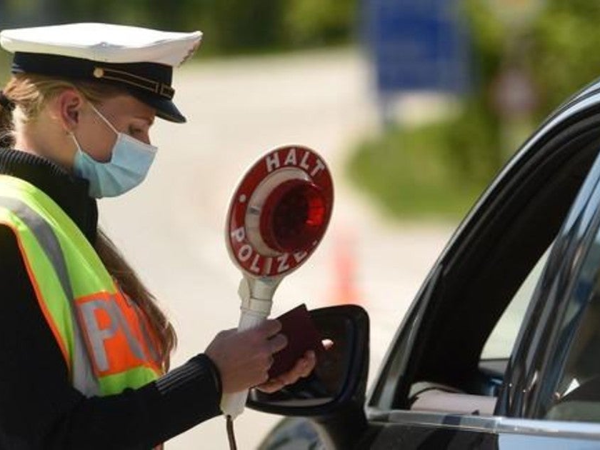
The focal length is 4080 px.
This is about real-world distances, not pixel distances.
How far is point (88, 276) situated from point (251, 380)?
320 millimetres

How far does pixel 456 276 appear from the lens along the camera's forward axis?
7536 mm

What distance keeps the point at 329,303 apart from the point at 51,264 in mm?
22629

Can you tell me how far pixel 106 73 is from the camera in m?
6.80

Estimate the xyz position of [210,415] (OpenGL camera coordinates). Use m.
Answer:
(-0.15, -0.31, -6.69)

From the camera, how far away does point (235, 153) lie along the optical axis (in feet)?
237

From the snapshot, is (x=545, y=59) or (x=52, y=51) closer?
(x=52, y=51)

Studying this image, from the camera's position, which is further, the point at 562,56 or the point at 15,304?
the point at 562,56

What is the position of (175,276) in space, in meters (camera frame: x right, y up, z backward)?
(-1.08, -0.45, -35.28)

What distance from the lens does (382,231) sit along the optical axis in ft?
150

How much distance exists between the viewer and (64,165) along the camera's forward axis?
6913mm

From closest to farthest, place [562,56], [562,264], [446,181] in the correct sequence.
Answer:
[562,264] → [562,56] → [446,181]

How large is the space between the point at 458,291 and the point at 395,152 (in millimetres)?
51199

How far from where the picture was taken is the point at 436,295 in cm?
749

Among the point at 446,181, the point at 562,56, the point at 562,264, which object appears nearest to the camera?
the point at 562,264

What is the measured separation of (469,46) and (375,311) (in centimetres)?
2192

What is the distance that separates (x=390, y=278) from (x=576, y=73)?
683 cm

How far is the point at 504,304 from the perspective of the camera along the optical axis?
7.93m

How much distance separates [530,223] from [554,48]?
3553 centimetres

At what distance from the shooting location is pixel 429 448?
21.8ft

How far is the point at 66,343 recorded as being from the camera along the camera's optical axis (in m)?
6.53

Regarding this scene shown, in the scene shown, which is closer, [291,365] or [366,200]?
[291,365]

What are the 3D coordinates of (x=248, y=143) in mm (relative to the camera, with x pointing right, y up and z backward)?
(-980, 1548, -77248)
